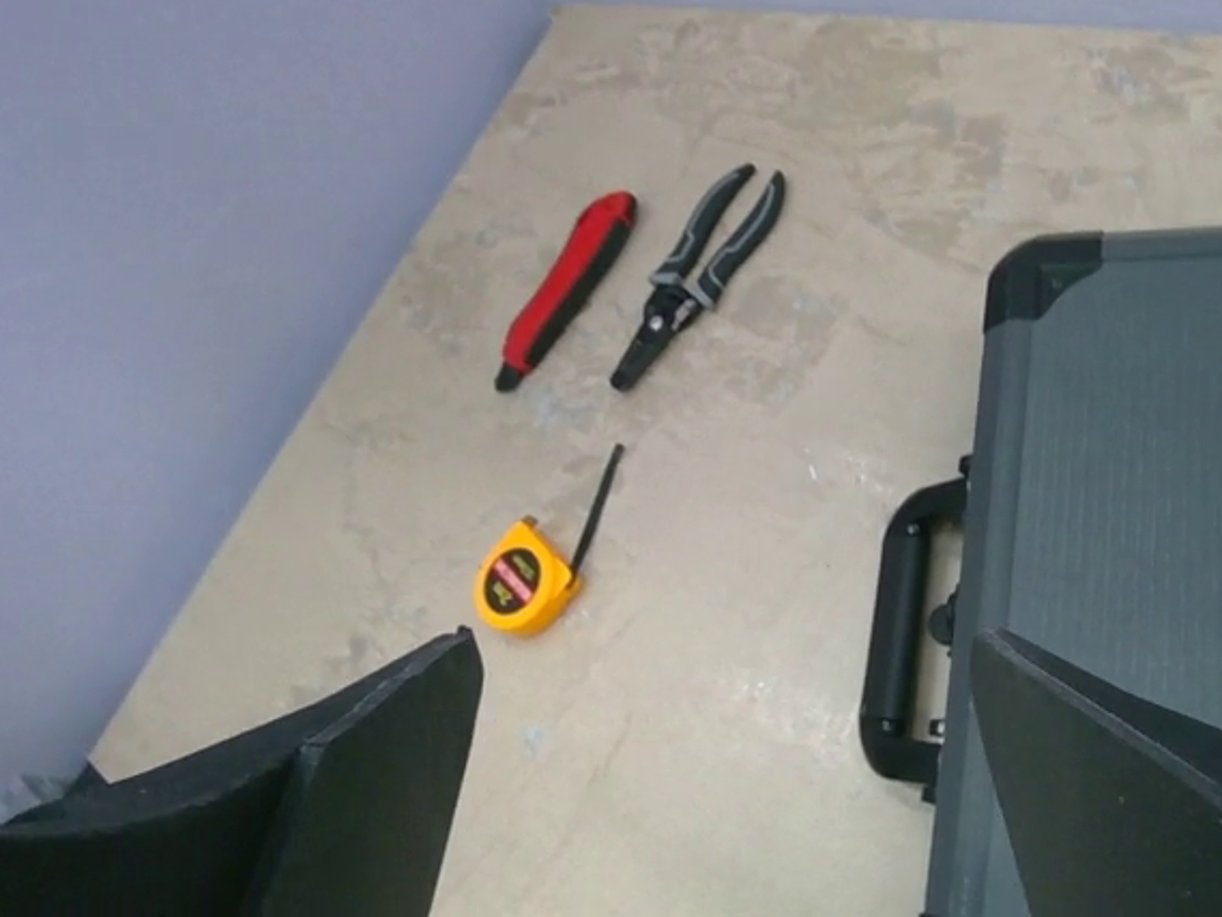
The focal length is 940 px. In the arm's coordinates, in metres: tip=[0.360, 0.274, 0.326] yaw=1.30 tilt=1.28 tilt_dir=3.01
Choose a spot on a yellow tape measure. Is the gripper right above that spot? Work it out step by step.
Yellow tape measure: at (531, 583)
Spot straight below the gripper: (1033, 826)
Gap right in the image ≈ -0.259 m
Gap up in the image ≈ 0.140 m
Image right, in the arm's axes = (cos(yaw), sin(yaw)) = (cos(1.30), sin(1.30)) = (0.267, 0.964)
Image up, in the arm's axes = (-sin(yaw), cos(yaw)) = (-0.964, 0.267)
Move = gap right × image right + gap up × image up = -0.259 × (0.267, 0.964) + 0.140 × (-0.964, 0.267) = (-0.204, -0.212) m
Goal = tip + move = (0.360, 0.274) + (-0.204, -0.212) = (0.156, 0.062) m
Distance to move = √((-0.204)² + (-0.212)²) = 0.294 m
Lined up (within 0.02 m)? 0.294 ≥ 0.02, so no
